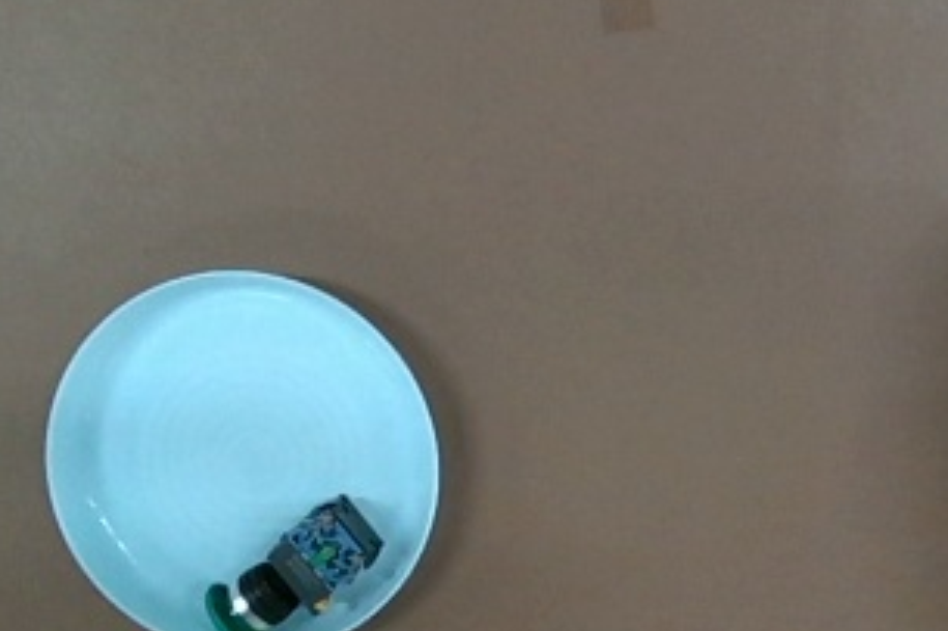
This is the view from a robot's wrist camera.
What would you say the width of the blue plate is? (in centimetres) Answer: Approximately 18.8 cm
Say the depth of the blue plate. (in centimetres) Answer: Approximately 57.8 cm
